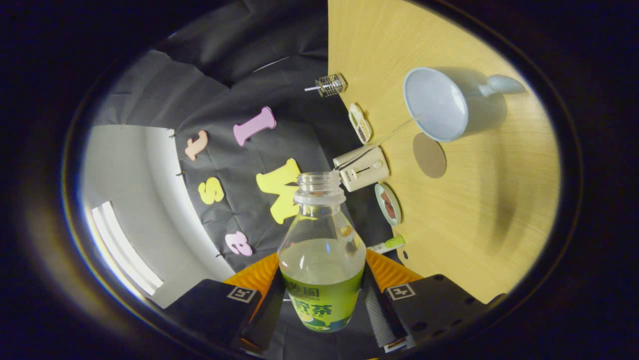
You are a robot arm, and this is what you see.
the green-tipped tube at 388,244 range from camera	60.0 cm.
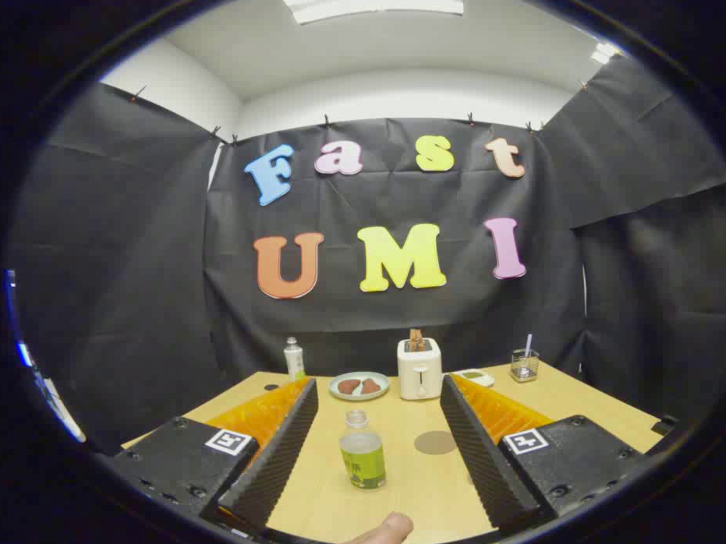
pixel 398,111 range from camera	115.2 cm.
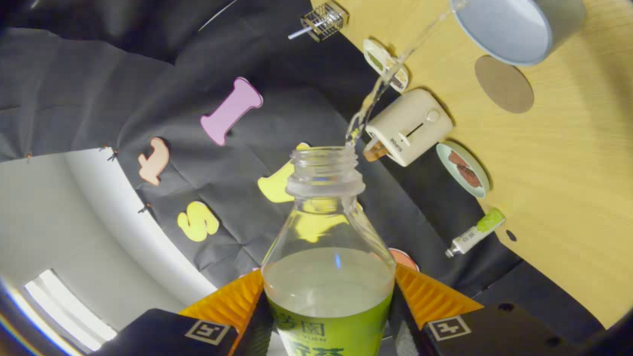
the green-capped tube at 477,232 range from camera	55.2 cm.
